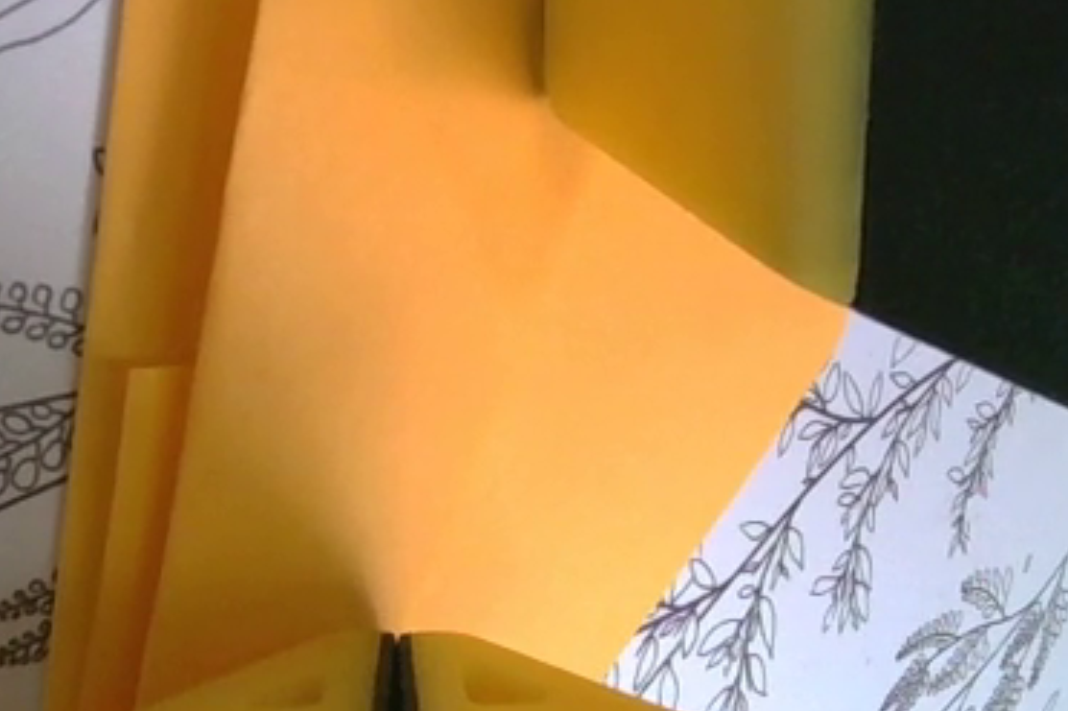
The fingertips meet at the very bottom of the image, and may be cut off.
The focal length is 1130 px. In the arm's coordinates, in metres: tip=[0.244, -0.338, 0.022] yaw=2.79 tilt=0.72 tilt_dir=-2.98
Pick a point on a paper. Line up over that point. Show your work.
Paper: at (427, 243)
Spot straight below the gripper: (342, 647)
Offset right in the image ≈ 0.007 m
Offset up in the image ≈ 0.036 m
Image right, in the arm's axes = (cos(yaw), sin(yaw)) = (cos(2.79), sin(2.79)) = (-0.939, 0.344)
Image up, in the arm's axes = (-sin(yaw), cos(yaw)) = (-0.344, -0.939)
Move = offset right × image right + offset up × image up = 0.007 × (-0.939, 0.344) + 0.036 × (-0.344, -0.939) = (-0.019, -0.031) m
Goal = tip + move = (0.244, -0.338) + (-0.019, -0.031) = (0.225, -0.369) m
Length of the move = √((-0.019)² + (-0.031)²) = 0.036 m
Already lined up (within 0.02 m)? 0.036 ≥ 0.02, so no
